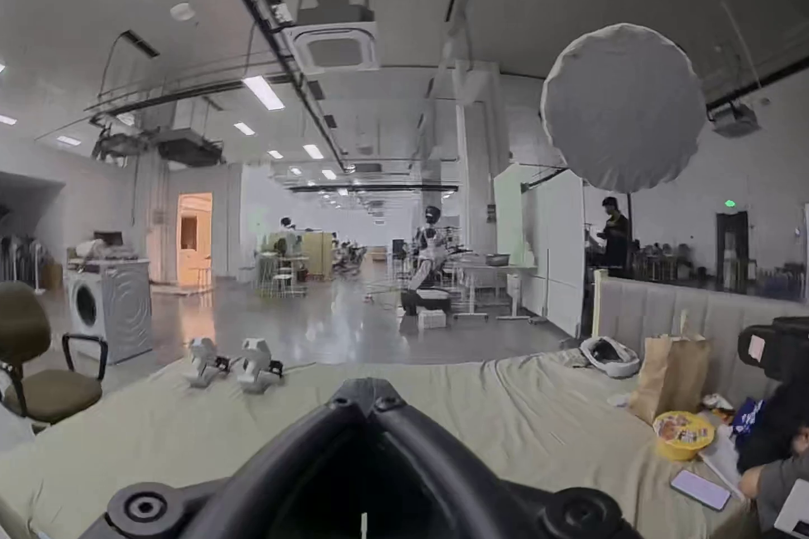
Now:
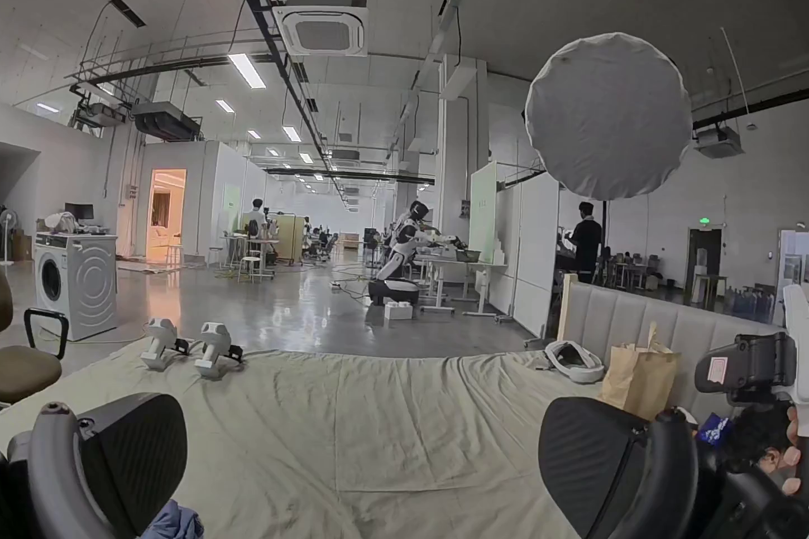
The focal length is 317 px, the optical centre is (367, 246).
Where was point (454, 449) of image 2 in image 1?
[497, 449]
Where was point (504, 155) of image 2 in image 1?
[525, 156]
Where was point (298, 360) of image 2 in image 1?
[337, 371]
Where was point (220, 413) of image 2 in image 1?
[265, 425]
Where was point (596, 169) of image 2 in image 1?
[616, 162]
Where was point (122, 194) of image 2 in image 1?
[150, 220]
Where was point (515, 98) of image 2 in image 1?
[531, 97]
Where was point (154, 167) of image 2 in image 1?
[180, 193]
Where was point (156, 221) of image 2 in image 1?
[185, 245]
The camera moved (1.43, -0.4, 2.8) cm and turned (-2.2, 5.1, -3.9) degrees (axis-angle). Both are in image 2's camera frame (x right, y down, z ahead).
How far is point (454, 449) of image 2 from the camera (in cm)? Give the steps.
Match in image 1: (497, 449)
Lens distortion: too large to triangulate
Depth by eye ≈ 64.9 cm
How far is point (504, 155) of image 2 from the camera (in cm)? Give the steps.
Match in image 1: (525, 156)
Lens distortion: too large to triangulate
Depth by eye ≈ 630.5 cm
